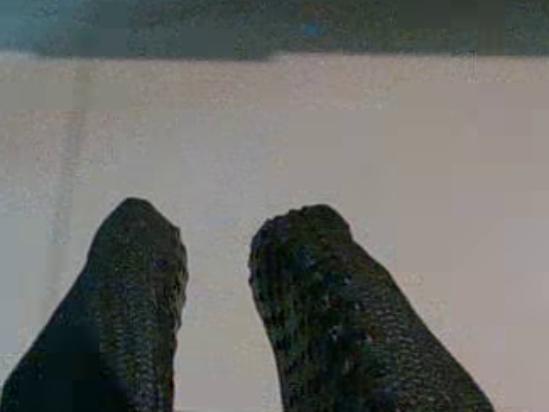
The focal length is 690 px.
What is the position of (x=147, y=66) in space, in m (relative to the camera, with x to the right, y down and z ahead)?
(-0.145, -0.158, 0.756)

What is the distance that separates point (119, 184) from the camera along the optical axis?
2.342 feet

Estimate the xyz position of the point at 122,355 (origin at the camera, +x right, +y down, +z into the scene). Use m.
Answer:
(-0.014, 0.014, 0.063)

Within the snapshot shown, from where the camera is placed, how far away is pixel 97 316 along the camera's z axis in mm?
67

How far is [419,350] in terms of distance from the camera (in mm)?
69

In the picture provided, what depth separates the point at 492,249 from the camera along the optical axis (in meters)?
0.66

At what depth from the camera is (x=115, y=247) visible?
3.06 inches

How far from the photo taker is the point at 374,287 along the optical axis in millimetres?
76

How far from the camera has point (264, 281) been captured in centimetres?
9.9

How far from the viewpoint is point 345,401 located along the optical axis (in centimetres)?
6.8

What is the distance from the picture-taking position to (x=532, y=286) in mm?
648
